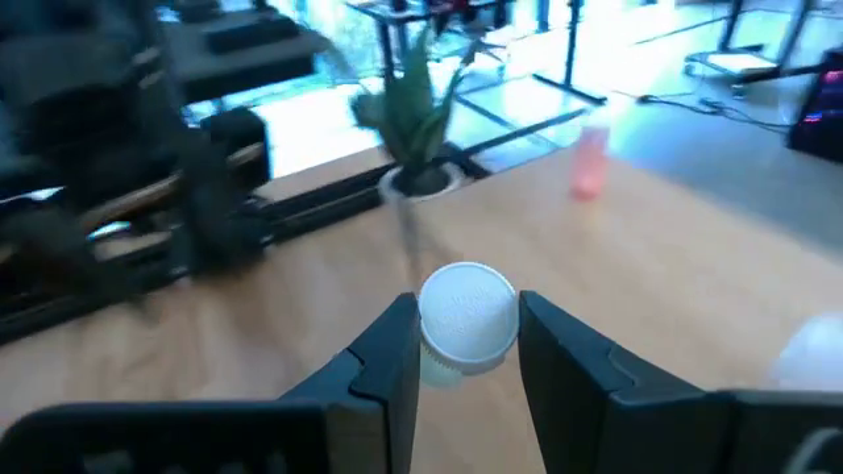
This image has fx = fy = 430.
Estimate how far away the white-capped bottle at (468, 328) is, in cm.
10.3
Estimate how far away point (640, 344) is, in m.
0.227
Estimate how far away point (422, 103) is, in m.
0.455
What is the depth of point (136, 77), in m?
0.229
